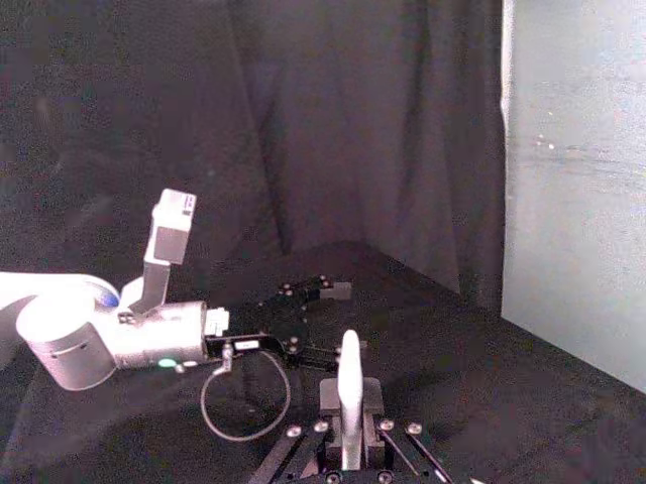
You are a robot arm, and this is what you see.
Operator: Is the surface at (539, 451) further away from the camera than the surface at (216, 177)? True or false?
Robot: False
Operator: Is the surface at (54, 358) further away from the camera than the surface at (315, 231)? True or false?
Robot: False
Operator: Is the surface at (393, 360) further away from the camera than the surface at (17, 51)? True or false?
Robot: False
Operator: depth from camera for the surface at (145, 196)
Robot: Approx. 73.8 centimetres
